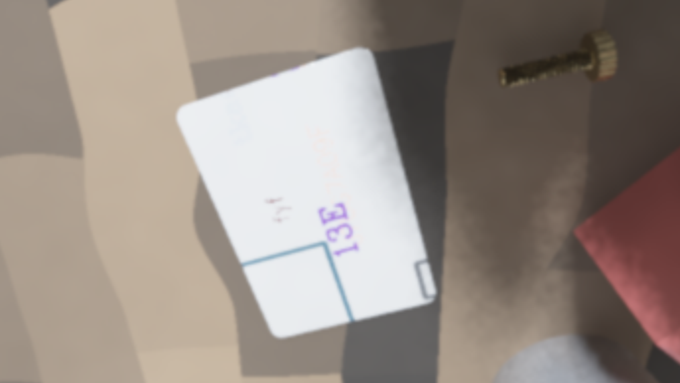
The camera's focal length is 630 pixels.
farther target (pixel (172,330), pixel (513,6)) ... Pixel (172,330)
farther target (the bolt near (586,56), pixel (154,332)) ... Pixel (154,332)
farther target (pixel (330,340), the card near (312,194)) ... Pixel (330,340)
